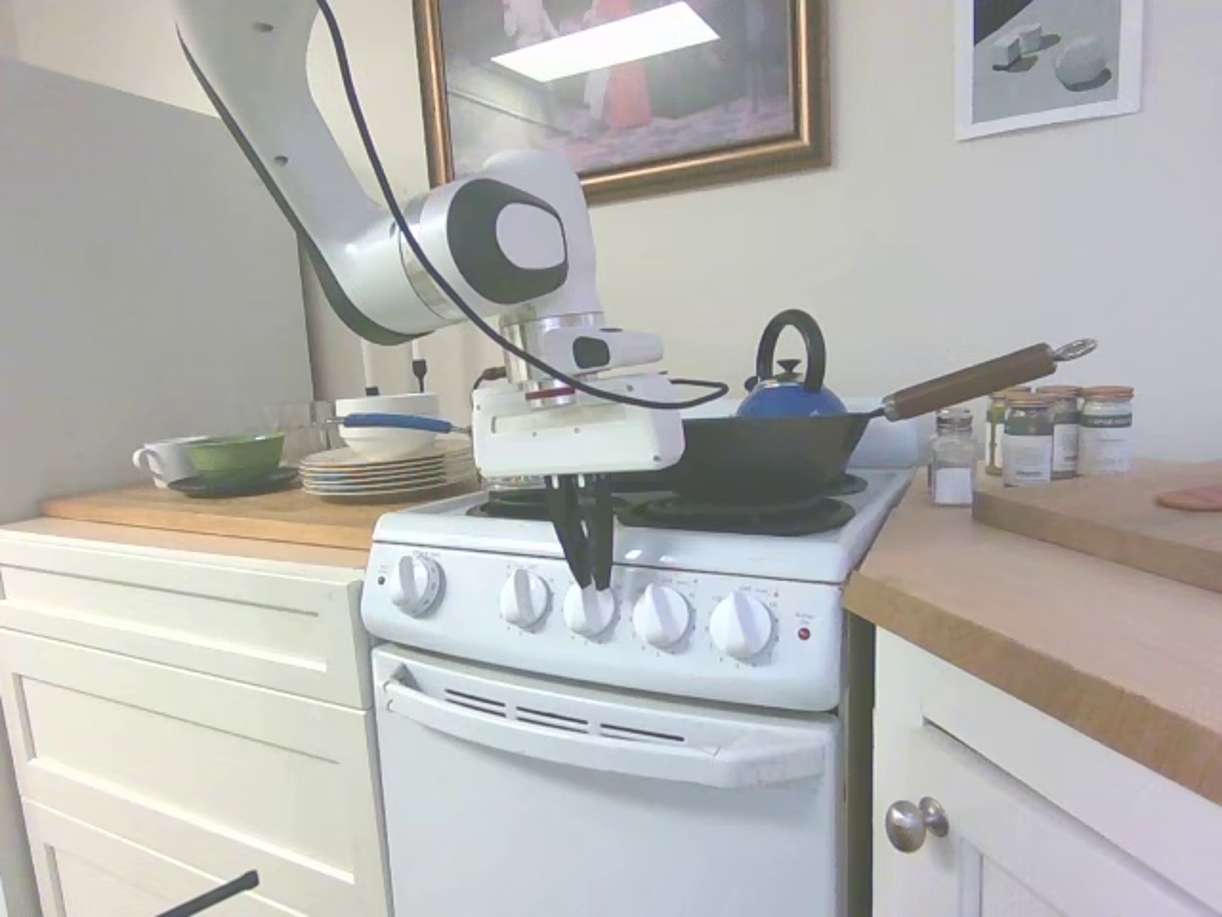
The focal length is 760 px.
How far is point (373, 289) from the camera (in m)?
0.538
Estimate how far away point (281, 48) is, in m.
0.456
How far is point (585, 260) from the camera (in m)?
0.589
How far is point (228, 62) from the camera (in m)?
0.448
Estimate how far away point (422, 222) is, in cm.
50.1
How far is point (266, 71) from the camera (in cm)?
46.4
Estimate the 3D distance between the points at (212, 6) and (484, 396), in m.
0.328
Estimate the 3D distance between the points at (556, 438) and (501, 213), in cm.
18.9
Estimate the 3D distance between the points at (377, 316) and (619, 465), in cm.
21.1
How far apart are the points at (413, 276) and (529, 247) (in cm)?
8.1
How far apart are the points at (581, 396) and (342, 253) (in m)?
0.202
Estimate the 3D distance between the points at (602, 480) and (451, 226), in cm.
23.1
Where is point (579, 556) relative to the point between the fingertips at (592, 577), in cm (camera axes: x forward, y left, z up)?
-0.8, 1.1, 1.9
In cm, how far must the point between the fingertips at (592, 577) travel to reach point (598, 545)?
3.3
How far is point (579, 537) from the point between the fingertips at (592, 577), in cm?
3.7
